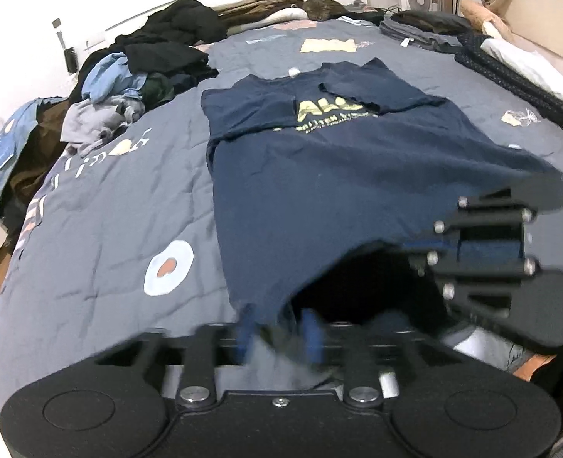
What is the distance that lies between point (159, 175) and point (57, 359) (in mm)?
315

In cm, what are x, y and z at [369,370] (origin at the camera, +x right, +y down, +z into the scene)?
(2.3, 3.7, 6.6)

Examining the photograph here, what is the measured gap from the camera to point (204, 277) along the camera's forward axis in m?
0.285

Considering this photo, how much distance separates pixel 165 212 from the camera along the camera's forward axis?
36.7 cm

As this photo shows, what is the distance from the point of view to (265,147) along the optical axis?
0.415 m

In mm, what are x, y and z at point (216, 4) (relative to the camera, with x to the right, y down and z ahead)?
(-386, -1356, 1316)

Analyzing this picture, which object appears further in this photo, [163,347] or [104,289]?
[104,289]

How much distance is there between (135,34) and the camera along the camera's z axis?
1132 mm

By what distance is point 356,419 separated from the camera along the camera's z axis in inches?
1.99

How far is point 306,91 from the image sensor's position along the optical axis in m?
0.550

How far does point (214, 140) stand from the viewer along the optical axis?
1.445 feet

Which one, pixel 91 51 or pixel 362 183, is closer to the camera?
pixel 362 183

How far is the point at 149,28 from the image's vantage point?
1.138m

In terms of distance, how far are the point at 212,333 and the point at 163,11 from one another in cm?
177.3

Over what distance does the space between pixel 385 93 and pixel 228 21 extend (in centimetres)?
117.1

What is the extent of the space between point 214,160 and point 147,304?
0.227m

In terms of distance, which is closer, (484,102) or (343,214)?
(343,214)

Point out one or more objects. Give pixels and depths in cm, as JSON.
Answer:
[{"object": "quilted grey-blue duvet", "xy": [119, 218], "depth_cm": 38.1}, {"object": "soft navy T-shirt", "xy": [349, 171], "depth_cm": 35.2}]
